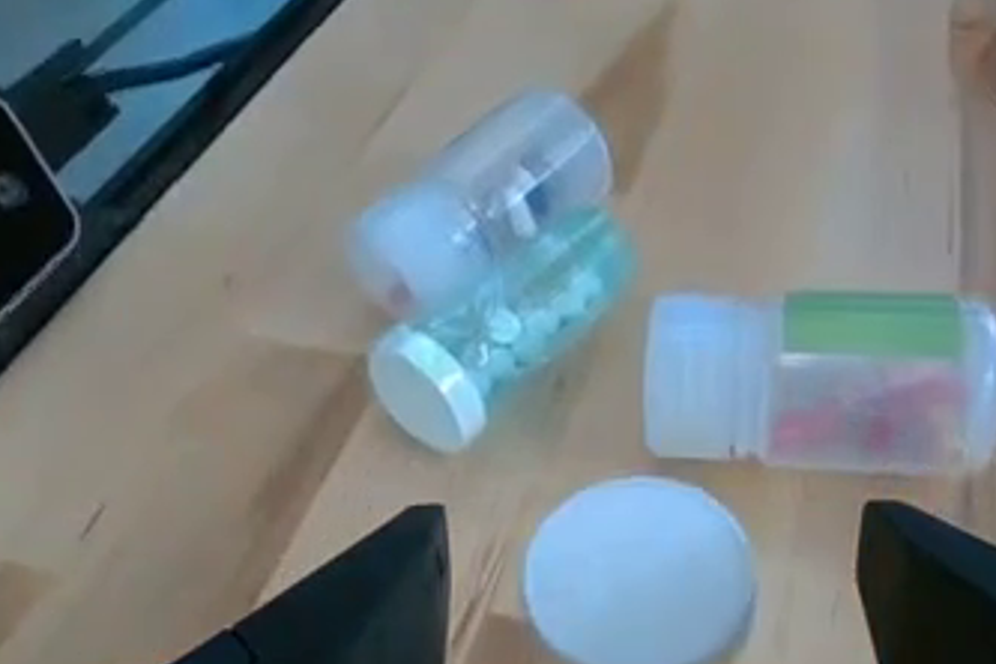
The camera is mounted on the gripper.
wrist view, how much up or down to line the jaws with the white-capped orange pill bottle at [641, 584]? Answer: Down 2 mm
